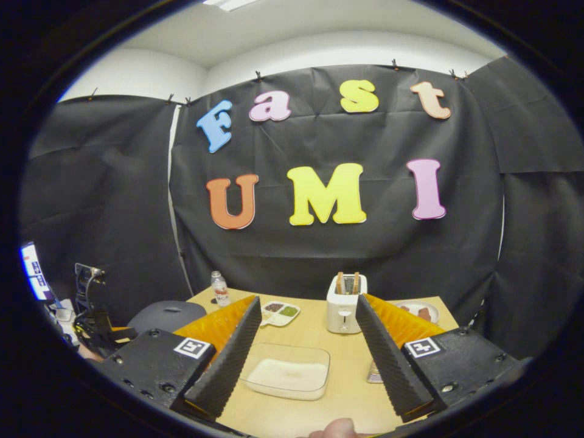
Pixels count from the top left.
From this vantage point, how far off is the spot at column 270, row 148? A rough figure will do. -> 93 centimeters
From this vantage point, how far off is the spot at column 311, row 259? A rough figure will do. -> 88 centimeters
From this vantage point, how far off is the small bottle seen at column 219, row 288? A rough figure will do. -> 70 centimeters
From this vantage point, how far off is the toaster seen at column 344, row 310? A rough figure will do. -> 50 centimeters
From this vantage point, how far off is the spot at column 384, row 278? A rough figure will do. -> 78 centimeters
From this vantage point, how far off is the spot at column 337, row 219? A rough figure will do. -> 85 centimeters
